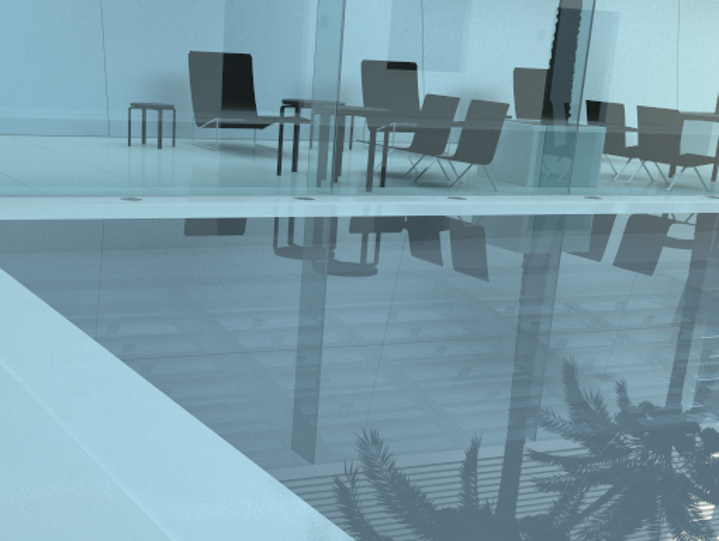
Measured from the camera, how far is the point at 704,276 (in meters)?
9.23

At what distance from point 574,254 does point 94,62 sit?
437 cm

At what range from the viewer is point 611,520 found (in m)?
4.12

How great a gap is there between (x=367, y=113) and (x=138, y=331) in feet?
20.6

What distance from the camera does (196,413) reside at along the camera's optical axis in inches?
196

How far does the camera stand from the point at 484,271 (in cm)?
885

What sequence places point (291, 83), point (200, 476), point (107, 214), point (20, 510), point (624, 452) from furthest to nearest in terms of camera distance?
point (291, 83) → point (107, 214) → point (624, 452) → point (200, 476) → point (20, 510)

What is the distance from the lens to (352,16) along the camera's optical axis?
1199 centimetres

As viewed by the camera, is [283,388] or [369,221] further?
[369,221]

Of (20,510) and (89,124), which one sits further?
(89,124)

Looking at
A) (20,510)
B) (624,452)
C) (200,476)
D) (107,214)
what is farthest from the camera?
(107,214)

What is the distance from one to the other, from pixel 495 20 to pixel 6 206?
206 inches

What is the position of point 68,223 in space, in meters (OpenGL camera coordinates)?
(-2.28, 0.37, -9.75)

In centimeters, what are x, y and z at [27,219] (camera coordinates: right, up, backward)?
(-262, 40, -981)

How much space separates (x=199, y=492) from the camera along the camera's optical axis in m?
4.04

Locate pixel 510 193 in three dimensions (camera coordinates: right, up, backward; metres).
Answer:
(1.54, 0.75, -13.23)

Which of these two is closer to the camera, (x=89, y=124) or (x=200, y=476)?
(x=200, y=476)

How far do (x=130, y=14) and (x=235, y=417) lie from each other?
266 inches

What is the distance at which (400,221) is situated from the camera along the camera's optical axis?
11065mm

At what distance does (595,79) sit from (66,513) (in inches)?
420

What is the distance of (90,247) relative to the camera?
8741mm

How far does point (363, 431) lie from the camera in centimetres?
490

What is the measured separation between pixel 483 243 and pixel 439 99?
284 centimetres
